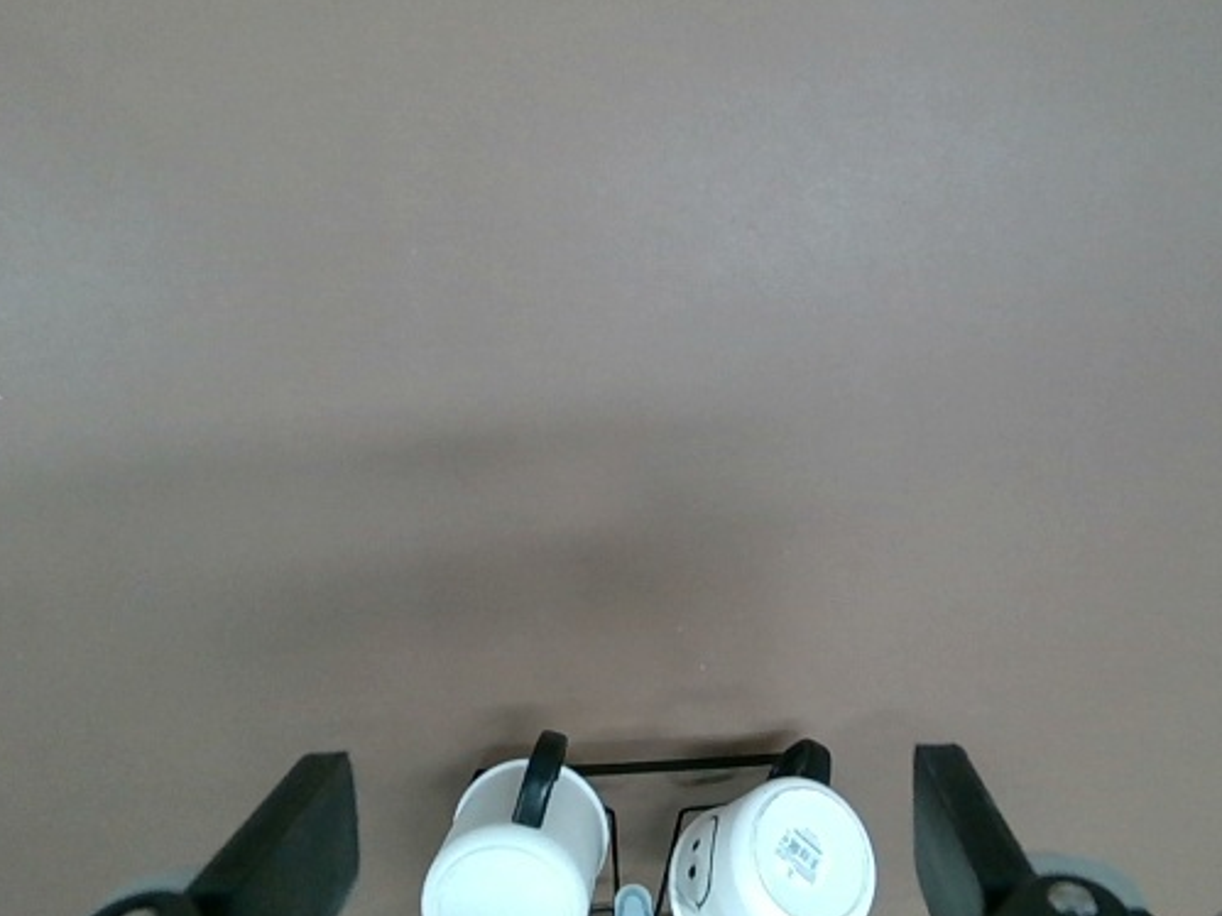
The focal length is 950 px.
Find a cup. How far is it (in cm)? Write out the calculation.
Location: (510, 880)
Opposite edges: (451, 830), (591, 890)
Size in pixels = sqrt((591 - 451)**2 + (890 - 830)**2) = 152 px
True size ~ 8.0 cm
Depth = focal length * true size / size in pixels = 950 * 8.0 / 152 = 50.0 cm
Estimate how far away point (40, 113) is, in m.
0.567
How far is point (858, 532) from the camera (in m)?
0.614
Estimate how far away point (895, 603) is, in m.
0.621
